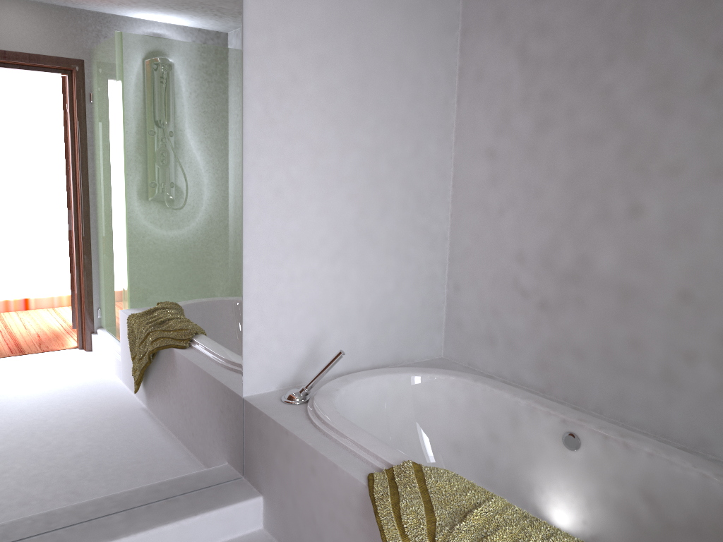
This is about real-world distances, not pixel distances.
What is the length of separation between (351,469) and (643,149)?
143cm

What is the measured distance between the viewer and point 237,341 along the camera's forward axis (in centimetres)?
234

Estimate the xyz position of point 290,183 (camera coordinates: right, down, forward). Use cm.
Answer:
(-27, -33, 240)

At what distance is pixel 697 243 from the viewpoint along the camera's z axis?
200 cm

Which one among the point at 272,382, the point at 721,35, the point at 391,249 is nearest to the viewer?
the point at 721,35

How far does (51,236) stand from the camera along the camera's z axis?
6.29ft

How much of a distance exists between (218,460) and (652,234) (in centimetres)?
176

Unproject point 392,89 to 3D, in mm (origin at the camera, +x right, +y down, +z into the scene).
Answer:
(128, -756, 2613)

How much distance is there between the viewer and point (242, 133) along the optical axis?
223 centimetres

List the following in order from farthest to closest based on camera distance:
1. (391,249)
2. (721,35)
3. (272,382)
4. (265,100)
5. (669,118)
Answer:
1. (391,249)
2. (272,382)
3. (265,100)
4. (669,118)
5. (721,35)

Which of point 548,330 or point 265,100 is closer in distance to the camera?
point 265,100

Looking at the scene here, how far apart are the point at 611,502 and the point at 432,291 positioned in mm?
1181

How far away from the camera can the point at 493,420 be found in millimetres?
2495

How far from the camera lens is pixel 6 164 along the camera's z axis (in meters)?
1.82

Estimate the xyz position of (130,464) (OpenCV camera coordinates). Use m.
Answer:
(-0.80, 0.67, 2.17)

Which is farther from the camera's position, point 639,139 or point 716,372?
point 639,139

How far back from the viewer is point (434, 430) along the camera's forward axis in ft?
8.65

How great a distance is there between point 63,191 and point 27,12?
0.52 metres

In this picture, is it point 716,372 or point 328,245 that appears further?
point 328,245

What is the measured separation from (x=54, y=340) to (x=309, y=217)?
3.31 ft

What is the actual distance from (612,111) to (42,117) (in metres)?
1.87

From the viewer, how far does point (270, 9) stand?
88.5 inches

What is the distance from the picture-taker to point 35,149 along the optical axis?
186 cm
